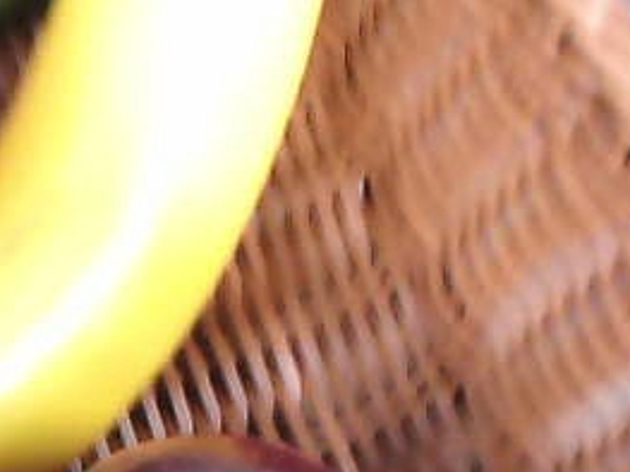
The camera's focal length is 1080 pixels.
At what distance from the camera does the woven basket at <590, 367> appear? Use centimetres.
Seen from the camera, the woven basket at <590, 367> lies at a depth of 17.2 cm.
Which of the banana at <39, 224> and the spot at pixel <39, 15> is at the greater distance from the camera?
Seen from the camera, of the banana at <39, 224> and the spot at pixel <39, 15> the further one is the spot at pixel <39, 15>.
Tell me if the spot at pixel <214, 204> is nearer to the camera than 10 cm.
No
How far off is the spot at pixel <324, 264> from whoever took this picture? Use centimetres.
The depth of the spot at pixel <324, 264> is 20.6 cm.
